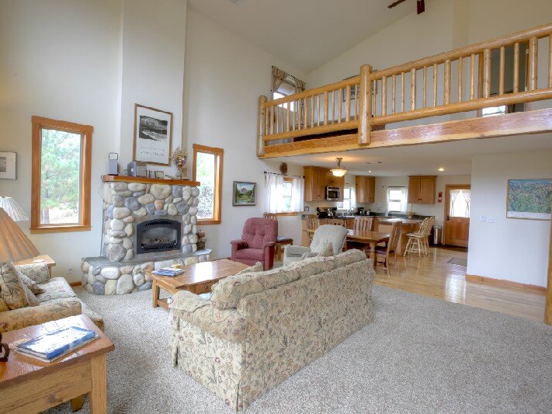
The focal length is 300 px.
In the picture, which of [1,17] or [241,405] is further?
[1,17]

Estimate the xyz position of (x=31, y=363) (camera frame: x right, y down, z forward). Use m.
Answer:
(-1.17, 0.75, 1.48)

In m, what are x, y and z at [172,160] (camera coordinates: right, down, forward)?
(-1.80, -0.81, 5.32)

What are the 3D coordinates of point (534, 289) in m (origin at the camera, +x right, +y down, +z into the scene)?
(4.27, 1.36, 4.83)

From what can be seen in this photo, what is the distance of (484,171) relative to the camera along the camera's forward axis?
5.36m

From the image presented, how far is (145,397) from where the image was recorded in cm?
212

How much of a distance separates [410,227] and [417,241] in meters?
0.52

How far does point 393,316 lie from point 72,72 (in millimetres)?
5435

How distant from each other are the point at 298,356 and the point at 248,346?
25.0 inches

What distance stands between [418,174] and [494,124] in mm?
6468

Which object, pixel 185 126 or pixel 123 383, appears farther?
pixel 185 126

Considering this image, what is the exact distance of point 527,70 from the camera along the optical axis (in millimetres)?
4446

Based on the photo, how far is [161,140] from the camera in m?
5.15

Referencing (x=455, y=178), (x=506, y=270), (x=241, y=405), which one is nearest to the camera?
(x=241, y=405)

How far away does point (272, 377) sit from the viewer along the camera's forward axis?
2205mm

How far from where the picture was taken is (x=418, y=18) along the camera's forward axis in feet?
20.8

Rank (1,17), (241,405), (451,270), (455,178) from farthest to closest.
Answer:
(455,178) > (451,270) > (1,17) > (241,405)

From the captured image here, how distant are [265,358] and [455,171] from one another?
27.5ft

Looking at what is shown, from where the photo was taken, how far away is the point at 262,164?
6990 millimetres

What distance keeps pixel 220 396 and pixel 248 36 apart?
6613 millimetres

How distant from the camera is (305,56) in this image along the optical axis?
24.3 ft

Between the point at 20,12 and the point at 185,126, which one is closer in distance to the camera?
the point at 20,12

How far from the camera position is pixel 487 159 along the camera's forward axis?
209 inches
